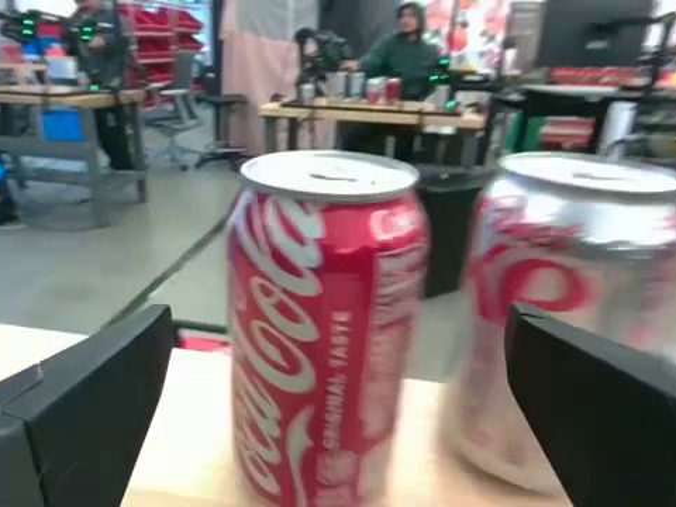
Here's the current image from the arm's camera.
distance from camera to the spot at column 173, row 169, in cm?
Roughly 432.8 cm

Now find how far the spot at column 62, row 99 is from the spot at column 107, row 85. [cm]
Roughly 38.0 cm

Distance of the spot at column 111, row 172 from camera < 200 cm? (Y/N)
N

